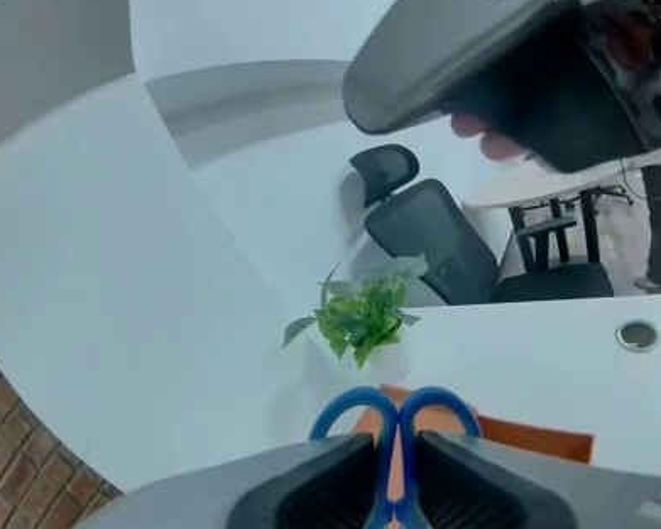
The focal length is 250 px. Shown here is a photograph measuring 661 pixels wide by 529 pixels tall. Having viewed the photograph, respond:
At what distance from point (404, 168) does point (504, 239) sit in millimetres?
1370

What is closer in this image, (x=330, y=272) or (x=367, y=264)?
(x=330, y=272)

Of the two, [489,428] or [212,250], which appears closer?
[489,428]

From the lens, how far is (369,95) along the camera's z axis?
0.08 meters

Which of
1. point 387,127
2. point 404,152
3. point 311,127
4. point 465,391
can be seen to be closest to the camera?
point 387,127

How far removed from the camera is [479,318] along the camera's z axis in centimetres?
41.0

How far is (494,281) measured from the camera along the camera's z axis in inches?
34.82

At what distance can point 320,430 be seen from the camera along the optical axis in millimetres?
105

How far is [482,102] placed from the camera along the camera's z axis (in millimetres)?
74

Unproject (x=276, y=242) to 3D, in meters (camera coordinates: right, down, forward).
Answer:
(-0.146, -0.060, 0.709)

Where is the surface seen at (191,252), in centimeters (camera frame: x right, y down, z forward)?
(-22.7, -2.4, 41.6)

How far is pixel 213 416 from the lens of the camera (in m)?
0.37

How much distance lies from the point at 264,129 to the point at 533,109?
2.634ft

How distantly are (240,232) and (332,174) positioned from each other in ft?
1.24

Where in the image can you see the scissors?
[394,465]

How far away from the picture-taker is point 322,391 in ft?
1.56

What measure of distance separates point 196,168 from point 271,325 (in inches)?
17.29

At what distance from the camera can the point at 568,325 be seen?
0.859ft
